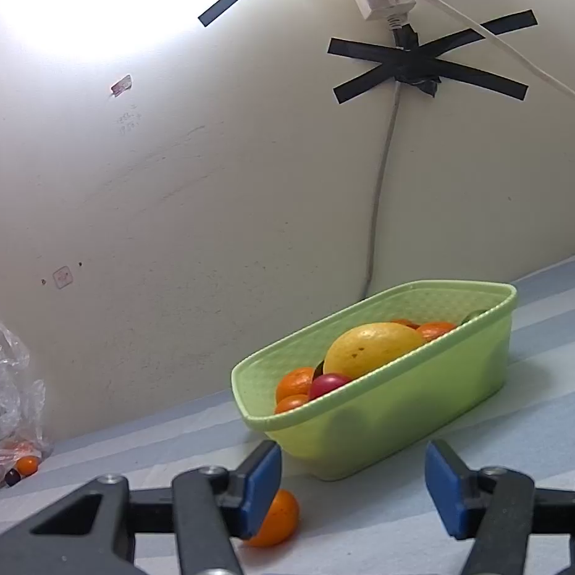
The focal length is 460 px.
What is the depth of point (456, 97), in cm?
40.6
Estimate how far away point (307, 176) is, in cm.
44.9
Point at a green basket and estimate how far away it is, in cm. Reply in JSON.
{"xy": [399, 421], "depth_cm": 23.2}
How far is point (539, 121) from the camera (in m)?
0.404
